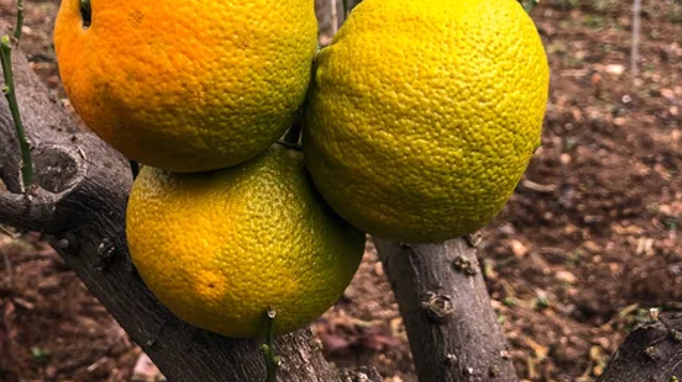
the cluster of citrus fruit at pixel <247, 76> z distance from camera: 12 in
